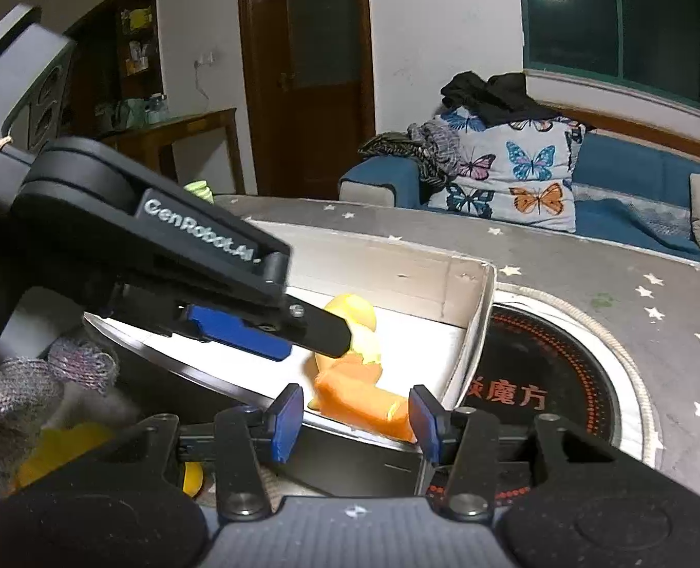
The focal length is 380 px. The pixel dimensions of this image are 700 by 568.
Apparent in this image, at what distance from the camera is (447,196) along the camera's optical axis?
1.483m

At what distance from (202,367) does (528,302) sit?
31.4 cm

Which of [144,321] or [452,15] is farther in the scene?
[452,15]

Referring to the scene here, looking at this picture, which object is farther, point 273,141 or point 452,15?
point 273,141

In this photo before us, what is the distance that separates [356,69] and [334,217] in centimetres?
191.2

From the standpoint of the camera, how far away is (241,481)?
62 millimetres

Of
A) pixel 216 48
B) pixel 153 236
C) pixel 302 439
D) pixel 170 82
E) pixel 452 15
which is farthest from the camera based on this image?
pixel 170 82

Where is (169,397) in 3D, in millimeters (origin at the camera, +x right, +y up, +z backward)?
(-124, -77, -232)

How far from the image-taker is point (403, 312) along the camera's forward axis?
0.344m

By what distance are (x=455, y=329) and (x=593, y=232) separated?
1.322m

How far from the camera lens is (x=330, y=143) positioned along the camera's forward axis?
7.696ft

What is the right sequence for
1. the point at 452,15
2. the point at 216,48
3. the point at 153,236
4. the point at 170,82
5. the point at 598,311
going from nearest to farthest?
the point at 153,236
the point at 598,311
the point at 452,15
the point at 216,48
the point at 170,82

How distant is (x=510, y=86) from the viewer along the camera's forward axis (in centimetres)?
142.0

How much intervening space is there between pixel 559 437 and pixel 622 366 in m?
0.275

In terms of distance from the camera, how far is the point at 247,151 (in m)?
2.420

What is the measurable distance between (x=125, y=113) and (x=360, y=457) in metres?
2.521

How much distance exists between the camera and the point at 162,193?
0.088 m

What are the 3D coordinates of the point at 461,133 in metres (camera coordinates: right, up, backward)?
(0.461, 0.630, -1.454)

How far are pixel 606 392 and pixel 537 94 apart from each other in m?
2.216

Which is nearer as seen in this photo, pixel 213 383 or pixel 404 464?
pixel 404 464

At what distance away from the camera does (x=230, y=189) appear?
266.8 cm

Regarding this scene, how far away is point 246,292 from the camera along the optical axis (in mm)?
110

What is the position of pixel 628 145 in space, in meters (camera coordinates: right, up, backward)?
(1.281, 0.660, -1.337)
